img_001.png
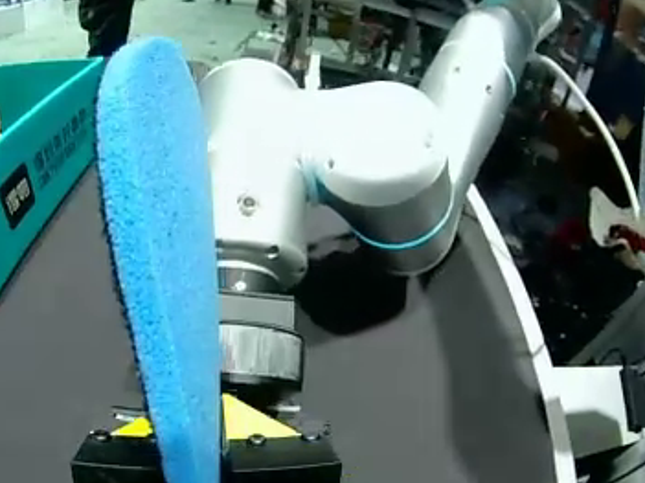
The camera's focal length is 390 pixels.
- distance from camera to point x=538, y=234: 206.5 centimeters
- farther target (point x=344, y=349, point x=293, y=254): point x=344, y=349
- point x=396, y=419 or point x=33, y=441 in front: point x=33, y=441
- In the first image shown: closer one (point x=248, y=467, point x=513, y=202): point x=248, y=467
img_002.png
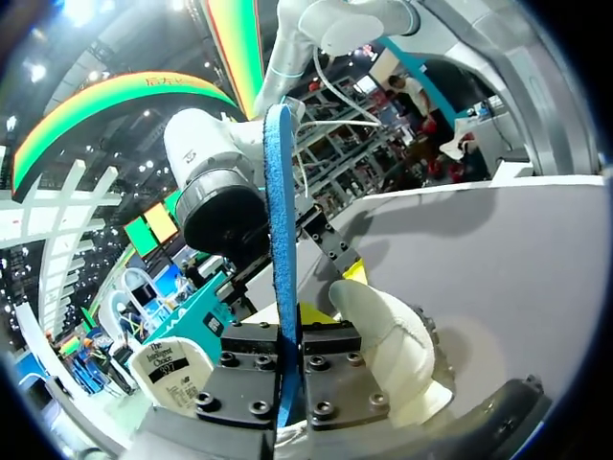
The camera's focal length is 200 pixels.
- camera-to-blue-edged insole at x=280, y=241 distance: 7.0 centimeters
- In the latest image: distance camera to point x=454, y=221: 26.2 centimeters
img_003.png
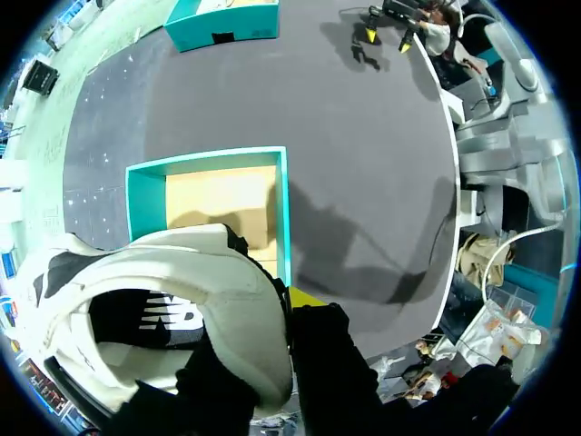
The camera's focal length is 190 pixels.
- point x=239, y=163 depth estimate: 36.0 centimeters
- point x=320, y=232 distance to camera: 44.2 centimeters
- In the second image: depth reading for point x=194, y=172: 19.3 centimeters
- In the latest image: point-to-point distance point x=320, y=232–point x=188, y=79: 53.7 centimeters
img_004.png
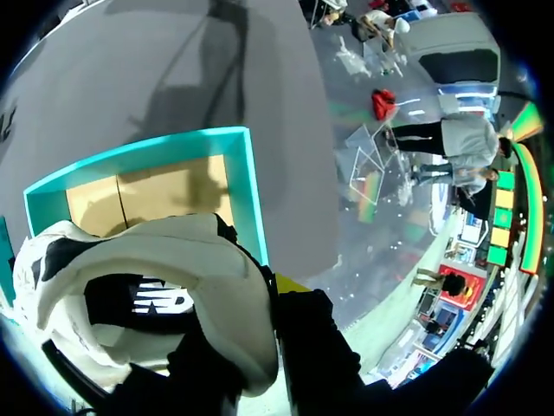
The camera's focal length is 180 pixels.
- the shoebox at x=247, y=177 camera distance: 22.9 centimeters
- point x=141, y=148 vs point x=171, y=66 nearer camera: point x=141, y=148
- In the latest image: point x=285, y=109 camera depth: 36.9 centimeters
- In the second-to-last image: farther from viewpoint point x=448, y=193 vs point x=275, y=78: point x=448, y=193
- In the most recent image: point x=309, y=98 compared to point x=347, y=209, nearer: point x=309, y=98
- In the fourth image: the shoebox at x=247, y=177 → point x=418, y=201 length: 358.1 centimeters
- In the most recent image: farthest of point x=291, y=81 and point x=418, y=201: point x=418, y=201
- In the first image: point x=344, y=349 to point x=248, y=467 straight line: 30.1 centimeters
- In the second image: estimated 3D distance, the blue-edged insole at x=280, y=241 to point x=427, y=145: 342.5 centimeters
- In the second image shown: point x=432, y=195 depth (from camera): 40.3 centimeters
